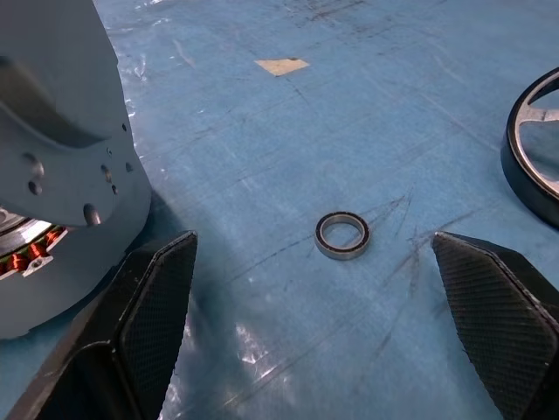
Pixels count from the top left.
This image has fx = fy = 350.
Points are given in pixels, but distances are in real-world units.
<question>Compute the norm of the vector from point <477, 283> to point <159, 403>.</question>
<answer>7.4 cm</answer>
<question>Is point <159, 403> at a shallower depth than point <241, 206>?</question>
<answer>yep</answer>
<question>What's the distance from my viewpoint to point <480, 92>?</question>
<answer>19.1 cm</answer>
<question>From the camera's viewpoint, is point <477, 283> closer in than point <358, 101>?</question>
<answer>yep</answer>
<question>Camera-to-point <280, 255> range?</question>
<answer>12.8 cm</answer>
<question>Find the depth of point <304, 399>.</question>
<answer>9.6 cm</answer>
